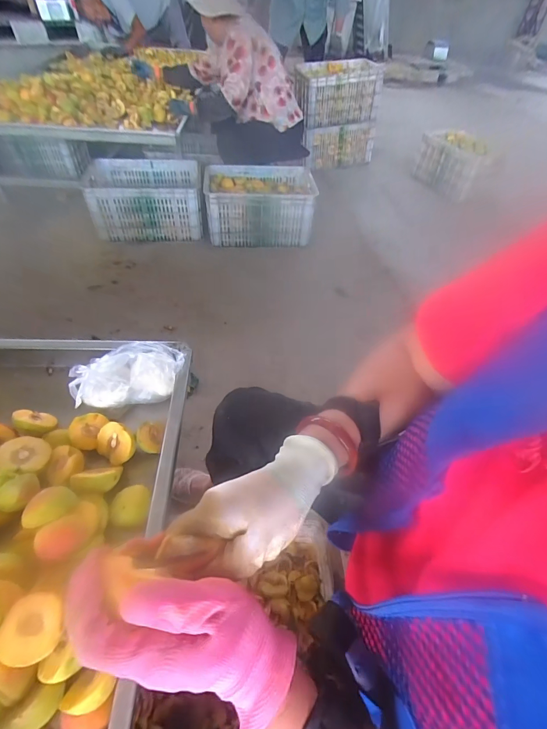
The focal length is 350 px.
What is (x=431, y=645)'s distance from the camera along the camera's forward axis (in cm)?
21.1

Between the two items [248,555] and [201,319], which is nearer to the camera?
[248,555]

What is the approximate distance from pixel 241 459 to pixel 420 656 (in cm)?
38.2

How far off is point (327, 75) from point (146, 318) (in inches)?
75.49

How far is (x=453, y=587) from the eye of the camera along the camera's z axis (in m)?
0.218

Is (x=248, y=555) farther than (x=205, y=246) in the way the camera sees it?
No

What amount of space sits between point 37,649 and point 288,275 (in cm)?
171.2

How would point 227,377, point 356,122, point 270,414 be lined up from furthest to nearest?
point 356,122 > point 227,377 > point 270,414

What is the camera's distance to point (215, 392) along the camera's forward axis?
1160mm

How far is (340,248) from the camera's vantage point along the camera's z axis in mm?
1884

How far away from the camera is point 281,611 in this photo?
2.048 ft

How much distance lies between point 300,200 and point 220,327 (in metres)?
0.714

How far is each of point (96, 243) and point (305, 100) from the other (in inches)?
59.83

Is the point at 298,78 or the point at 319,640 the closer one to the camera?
the point at 319,640

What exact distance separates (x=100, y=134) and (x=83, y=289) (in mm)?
658

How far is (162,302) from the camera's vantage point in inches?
57.59

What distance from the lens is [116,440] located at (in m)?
0.542

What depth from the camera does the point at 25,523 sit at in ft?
1.368

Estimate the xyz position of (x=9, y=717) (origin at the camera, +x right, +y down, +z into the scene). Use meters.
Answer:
(-0.256, 0.342, 0.335)

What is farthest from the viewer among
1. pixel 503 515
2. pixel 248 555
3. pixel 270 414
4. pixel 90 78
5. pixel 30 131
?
pixel 90 78

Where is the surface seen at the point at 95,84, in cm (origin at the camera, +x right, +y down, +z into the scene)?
(-89.1, -140.2, 173.2)

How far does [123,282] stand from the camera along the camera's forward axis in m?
1.508

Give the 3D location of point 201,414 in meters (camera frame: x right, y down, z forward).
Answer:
(-0.226, 0.156, 1.091)
